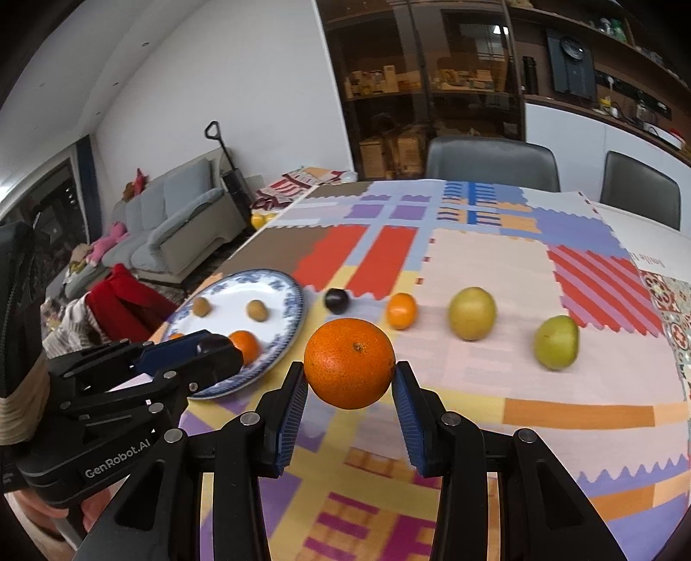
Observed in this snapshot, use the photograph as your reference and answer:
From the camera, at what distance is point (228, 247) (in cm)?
216.4

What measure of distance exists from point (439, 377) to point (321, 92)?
170.2 centimetres

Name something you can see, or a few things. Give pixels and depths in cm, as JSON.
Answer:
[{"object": "yellow-green pear", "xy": [471, 313], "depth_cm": 22.0}, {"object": "greener pear", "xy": [556, 342], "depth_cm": 17.4}, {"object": "patchwork tablecloth", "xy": [475, 258], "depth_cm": 33.6}, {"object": "large orange", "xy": [350, 364], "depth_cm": 10.3}]

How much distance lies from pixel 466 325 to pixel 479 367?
42mm

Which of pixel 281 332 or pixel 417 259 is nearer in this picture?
pixel 281 332

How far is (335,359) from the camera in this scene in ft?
0.34

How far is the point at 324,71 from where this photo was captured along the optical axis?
1157 mm

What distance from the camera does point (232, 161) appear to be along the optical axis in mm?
1821

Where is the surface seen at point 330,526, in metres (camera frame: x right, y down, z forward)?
(-0.014, 0.167, 0.140)

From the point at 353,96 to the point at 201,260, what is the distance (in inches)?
61.89

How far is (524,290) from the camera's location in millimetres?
274

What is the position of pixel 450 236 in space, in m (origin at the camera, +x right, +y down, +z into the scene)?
(0.157, -0.096, 0.389)

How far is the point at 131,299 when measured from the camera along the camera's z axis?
436 millimetres

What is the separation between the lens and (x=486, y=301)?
8.56 inches

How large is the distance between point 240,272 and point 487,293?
14.67 inches

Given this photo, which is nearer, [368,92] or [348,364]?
[348,364]

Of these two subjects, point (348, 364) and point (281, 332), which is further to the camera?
point (281, 332)

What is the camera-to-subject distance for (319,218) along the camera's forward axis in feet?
1.72
